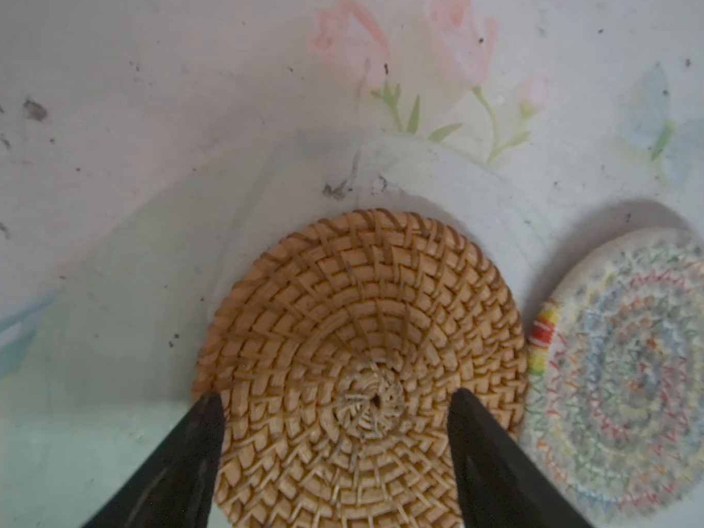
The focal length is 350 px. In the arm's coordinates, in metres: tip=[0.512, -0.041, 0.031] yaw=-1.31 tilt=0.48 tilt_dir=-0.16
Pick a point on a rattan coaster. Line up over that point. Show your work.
Rattan coaster: pixel (367, 319)
Where the gripper would land: (328, 393)
Error right in the picture ≈ 0.012 m
Error up in the picture ≈ 0.021 m
Picture right, in the arm's axes = (cos(yaw), sin(yaw)) = (cos(-1.31), sin(-1.31)) = (0.258, -0.966)
Picture up, in the arm's axes = (-sin(yaw), cos(yaw)) = (0.966, 0.258)
Move = error right * picture right + error up * picture up = 0.012 * (0.258, -0.966) + 0.021 * (0.966, 0.258) = (0.023, -0.006) m
New position = tip + move = (0.512, -0.041) + (0.023, -0.006) = (0.535, -0.047) m
Distance to move = sqrt(0.023^2 + (-0.006)^2) = 0.024 m
Lined up before moving (within 0.02 m)? 0.024 >= 0.02, so no
